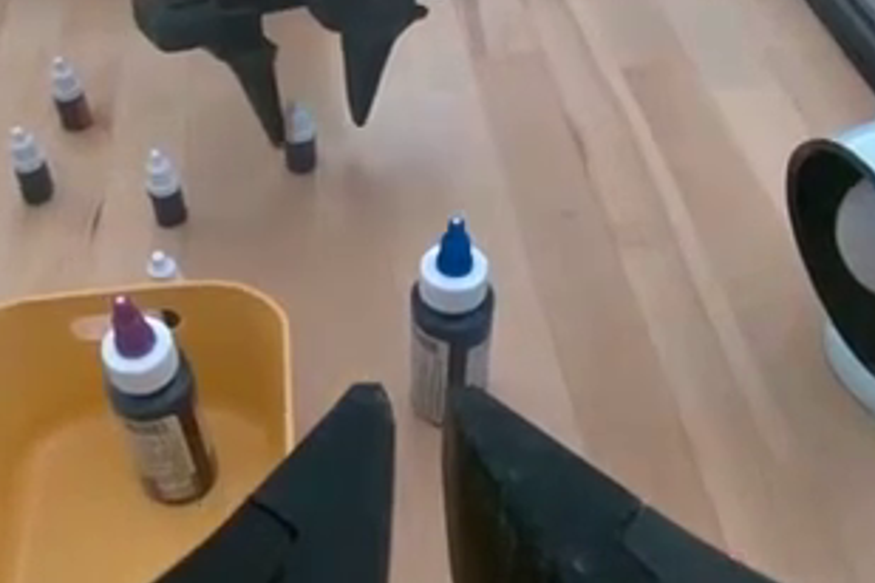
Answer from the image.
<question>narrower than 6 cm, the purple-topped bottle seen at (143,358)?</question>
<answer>yes</answer>
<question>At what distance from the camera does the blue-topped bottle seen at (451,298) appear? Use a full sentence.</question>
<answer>In this image, the depth of the blue-topped bottle seen at (451,298) is roughly 36.8 cm.</answer>
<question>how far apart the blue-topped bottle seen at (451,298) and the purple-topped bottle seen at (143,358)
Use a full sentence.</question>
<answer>The purple-topped bottle seen at (143,358) lies at a distance from the blue-topped bottle seen at (451,298) of about 12.2 cm.</answer>
